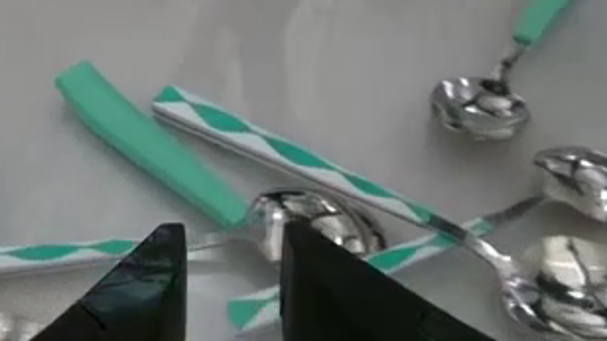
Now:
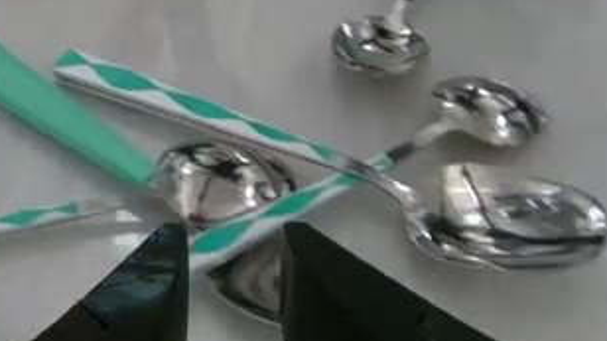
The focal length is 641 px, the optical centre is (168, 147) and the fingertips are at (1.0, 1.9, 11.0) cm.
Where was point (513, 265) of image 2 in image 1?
out of view
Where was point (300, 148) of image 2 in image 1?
[395, 205]
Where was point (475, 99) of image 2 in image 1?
[578, 170]
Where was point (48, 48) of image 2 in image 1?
[146, 83]
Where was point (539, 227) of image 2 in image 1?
out of view
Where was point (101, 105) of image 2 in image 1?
[197, 144]
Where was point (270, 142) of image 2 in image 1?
[364, 196]
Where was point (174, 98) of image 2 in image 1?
[269, 143]
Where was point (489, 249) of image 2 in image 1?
[598, 330]
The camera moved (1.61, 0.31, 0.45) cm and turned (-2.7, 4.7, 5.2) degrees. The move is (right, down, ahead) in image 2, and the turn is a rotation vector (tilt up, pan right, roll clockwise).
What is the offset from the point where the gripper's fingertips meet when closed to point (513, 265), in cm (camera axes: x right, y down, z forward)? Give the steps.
In image 1: out of view, so can't triangulate
Depth by eye ≈ 18.9 cm
Right of the camera = (x − centre x) × depth ÷ focal length = (513 − 168) × 18.9 ÷ 641 = 10.2 cm
Down from the camera = (y − centre y) × depth ÷ focal length = (265 − 147) × 18.9 ÷ 641 = 3.5 cm
Offset = (right, down, depth) − fingertips = (10.2, 3.5, 18.9) − (1.0, 1.9, 11.0) = (9.2, 1.6, 7.9) cm
Would the fingertips close on that exact spot? no
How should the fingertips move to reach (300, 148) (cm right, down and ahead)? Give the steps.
In image 1: (395, 205)
Lens distortion: small
Without the rotation = (395, 205) rotated by (2.7, -4.7, -5.2) degrees = (340, 156)
Shift in x = 340 − 300 = 40 px
Pixels from centre = 340 − 168 = 172 px
Depth = (focal length × move right − pixels from centre × move ahead) ÷ shift = (641 × 1.61 − 172 × 0.45) ÷ 40 = (1032.01 − 77.4) ÷ 40 = 954.61 ÷ 40 = 23.9 cm
Right of the camera = (x − centre x) × depth ÷ focal length = (300 − 168) × 23.9 ÷ 641 = 4.9 cm
Down from the camera = (y − centre y) × depth ÷ focal length = (148 − 147) × 23.9 ÷ 641 = 0.0 cm
Offset = (right, down, depth) − fingertips = (4.9, 0.0, 23.9) − (1.0, 1.9, 11.0) = (3.9, -1.9, 12.9) cm
Would the fingertips close on that exact spot? no
